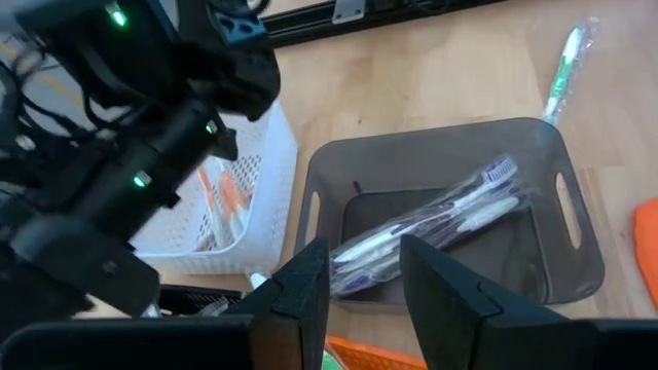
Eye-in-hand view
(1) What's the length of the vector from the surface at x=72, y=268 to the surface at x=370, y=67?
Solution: 0.411 m
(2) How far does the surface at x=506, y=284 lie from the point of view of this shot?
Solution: 0.265 m
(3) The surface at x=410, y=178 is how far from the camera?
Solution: 0.317 m
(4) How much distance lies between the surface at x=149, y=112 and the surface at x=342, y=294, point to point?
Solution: 0.185 m
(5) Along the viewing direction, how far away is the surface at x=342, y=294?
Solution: 0.263 m
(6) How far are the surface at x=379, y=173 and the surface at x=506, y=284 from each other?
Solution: 0.141 m
